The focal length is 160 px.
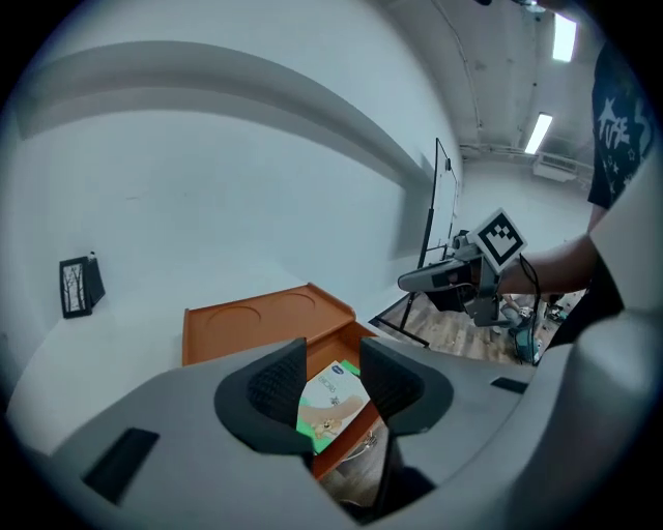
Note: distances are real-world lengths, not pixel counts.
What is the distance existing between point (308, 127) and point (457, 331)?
8.210 feet

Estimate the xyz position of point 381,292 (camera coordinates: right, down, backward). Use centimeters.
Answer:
(53.8, 30.7, -165.3)

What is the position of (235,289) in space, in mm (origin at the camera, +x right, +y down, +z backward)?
(-388, 100, -565)

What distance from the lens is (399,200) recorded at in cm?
141.5

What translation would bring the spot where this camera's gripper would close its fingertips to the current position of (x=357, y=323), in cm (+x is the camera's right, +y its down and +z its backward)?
(4.2, 6.2, -18.3)

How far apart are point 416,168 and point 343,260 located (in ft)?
3.785

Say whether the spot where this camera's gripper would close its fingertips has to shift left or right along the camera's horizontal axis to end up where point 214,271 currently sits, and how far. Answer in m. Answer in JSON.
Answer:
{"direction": "left", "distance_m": 0.486}

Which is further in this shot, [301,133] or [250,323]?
[301,133]

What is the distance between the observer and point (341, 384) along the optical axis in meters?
0.199

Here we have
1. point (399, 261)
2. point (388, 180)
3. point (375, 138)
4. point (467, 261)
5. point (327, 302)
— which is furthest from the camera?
point (399, 261)

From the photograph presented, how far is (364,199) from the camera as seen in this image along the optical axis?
106.6 centimetres

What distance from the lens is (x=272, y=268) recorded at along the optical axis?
734 millimetres

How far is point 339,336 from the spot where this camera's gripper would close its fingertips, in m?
0.218

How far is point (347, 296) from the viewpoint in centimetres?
122.6

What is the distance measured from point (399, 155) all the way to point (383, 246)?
2.629 ft

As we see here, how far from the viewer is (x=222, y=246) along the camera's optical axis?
55.1 centimetres

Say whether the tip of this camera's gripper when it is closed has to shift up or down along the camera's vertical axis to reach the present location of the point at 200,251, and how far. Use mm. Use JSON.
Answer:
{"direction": "up", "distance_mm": 105}

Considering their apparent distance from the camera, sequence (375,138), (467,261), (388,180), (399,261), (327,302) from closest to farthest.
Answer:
(467,261) → (327,302) → (375,138) → (388,180) → (399,261)

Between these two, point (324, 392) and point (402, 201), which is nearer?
point (324, 392)

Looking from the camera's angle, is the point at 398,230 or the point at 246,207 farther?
the point at 398,230

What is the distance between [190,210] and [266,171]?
34.9cm

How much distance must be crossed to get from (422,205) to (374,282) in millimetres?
1332

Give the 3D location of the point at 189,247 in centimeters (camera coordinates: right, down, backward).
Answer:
(-53.5, -6.2, -46.2)

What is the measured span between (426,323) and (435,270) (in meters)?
2.027

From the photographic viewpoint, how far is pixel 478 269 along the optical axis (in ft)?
0.568

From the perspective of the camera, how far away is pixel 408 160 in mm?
1122

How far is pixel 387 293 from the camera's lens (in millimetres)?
1780
